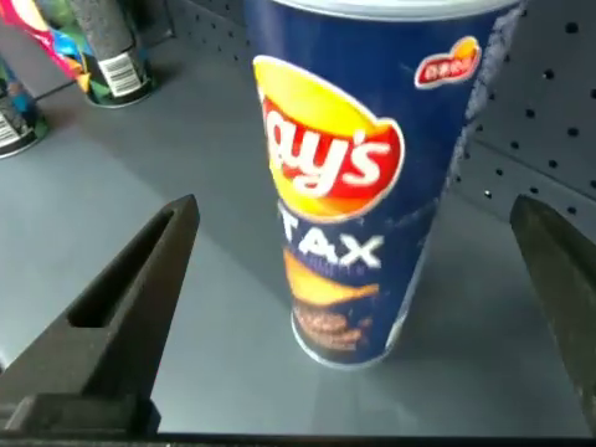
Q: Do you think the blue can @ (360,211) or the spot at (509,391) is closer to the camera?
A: the blue can @ (360,211)
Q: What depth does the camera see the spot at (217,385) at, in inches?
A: 8.4 inches
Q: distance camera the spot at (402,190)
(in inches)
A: 3.9 inches
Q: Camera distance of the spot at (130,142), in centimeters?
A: 33.9 centimeters
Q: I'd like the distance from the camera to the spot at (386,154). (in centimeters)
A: 8.9 centimeters
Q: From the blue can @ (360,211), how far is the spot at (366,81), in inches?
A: 1.5 inches
